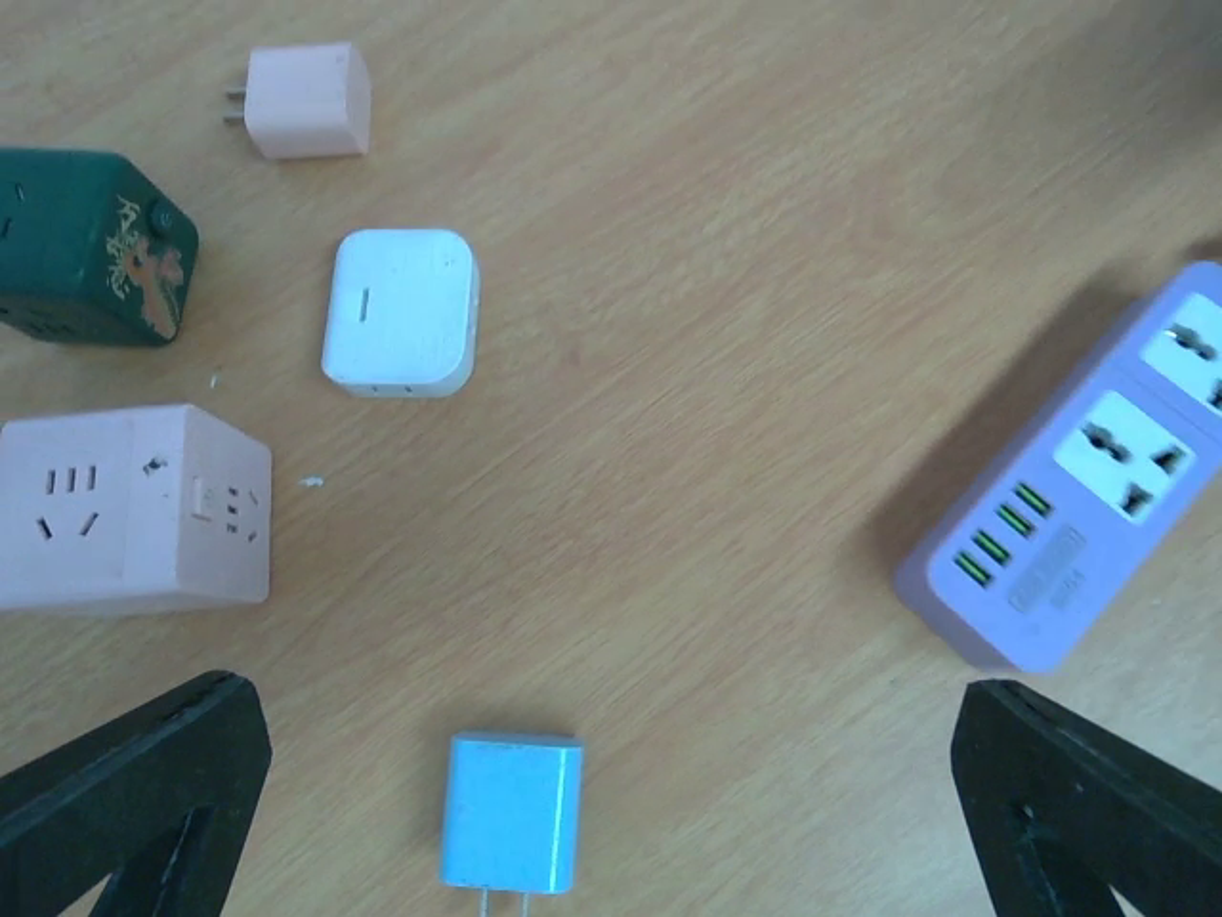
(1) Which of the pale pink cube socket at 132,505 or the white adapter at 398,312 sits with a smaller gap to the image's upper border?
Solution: the white adapter
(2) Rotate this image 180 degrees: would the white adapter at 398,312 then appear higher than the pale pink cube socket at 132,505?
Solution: no
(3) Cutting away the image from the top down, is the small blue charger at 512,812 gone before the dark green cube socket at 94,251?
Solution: no
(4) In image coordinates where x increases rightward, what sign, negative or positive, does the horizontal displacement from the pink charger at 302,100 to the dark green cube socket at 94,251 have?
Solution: negative
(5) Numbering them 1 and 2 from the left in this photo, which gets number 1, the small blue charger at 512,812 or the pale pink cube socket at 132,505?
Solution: the pale pink cube socket
